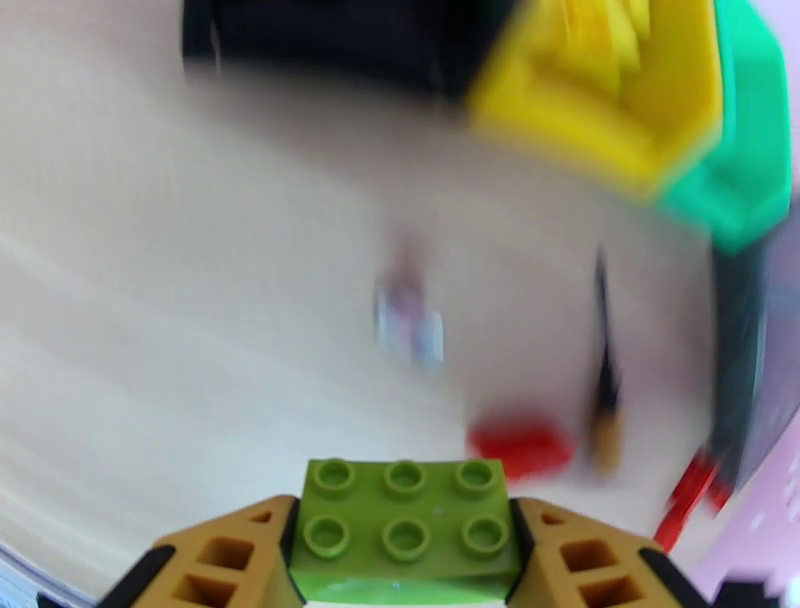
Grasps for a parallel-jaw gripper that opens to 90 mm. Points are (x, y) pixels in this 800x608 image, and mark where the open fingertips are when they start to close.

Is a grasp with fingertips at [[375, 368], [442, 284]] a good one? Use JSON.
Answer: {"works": true}

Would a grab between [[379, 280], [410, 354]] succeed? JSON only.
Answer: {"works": false, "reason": "finger_hits_object"}

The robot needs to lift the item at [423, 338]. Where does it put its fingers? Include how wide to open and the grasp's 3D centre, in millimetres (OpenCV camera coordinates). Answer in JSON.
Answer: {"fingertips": [[384, 360], [436, 295]], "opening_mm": 41, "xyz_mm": [4, 8, 208]}

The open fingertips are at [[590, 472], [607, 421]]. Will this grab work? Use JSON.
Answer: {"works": false, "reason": "finger_hits_object"}

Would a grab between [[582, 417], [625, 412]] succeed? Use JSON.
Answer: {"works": true}

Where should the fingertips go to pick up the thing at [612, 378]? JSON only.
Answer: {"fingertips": [[582, 424], [623, 407]]}

